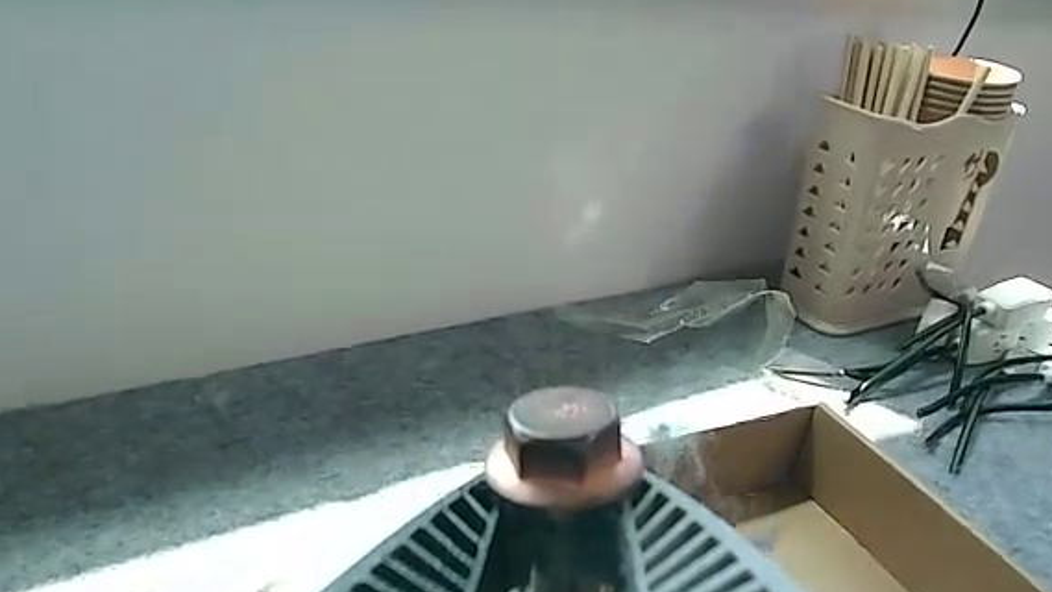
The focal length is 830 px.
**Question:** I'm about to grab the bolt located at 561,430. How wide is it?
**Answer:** 1.6 centimeters

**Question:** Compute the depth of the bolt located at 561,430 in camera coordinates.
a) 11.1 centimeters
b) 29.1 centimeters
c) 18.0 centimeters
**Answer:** a

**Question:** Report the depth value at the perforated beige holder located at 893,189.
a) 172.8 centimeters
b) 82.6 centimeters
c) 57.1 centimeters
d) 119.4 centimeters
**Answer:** c

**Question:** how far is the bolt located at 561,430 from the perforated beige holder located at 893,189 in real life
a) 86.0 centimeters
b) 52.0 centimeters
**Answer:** b

